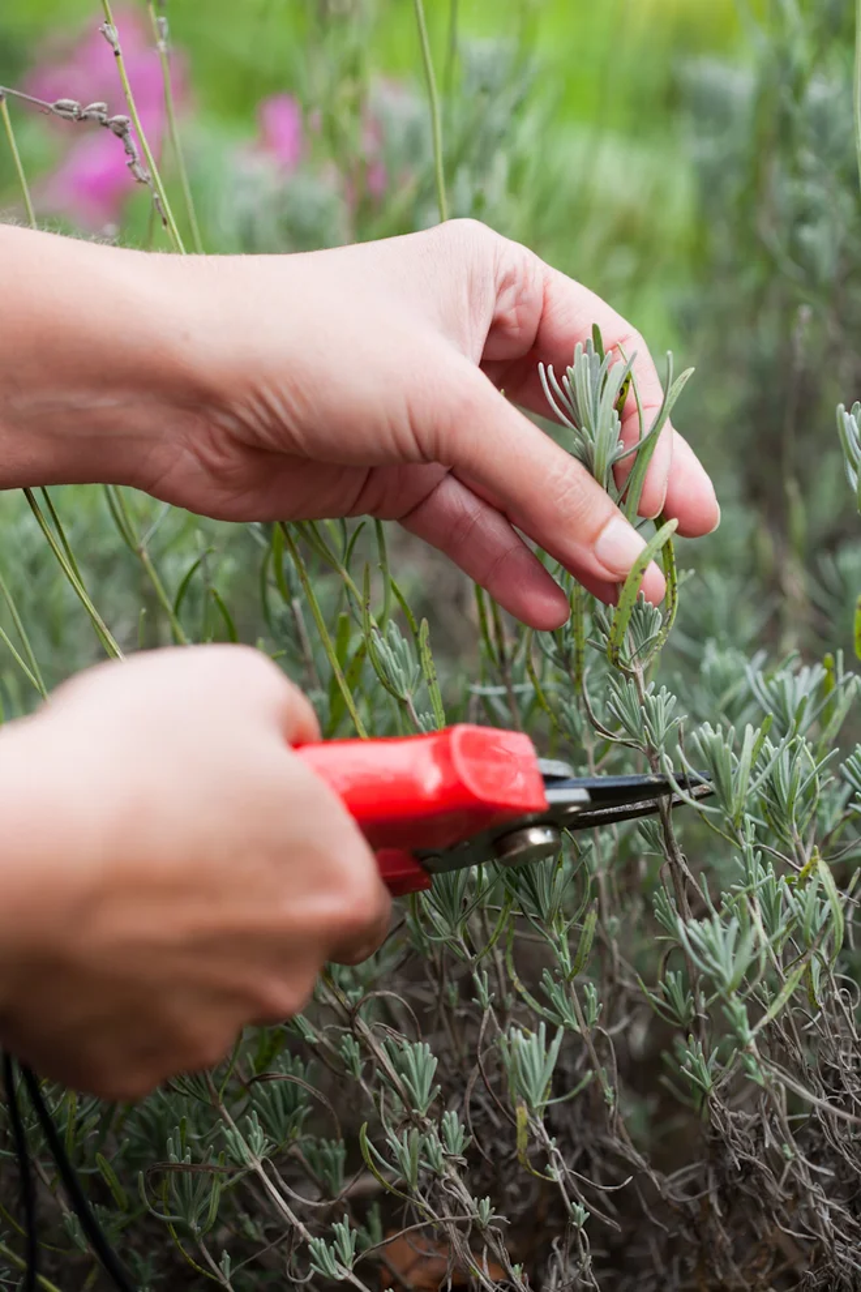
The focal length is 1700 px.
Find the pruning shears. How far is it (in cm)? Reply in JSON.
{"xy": [476, 799], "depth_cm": 48.0}
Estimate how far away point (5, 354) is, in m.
0.564
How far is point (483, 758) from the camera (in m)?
0.489
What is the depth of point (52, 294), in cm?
55.8
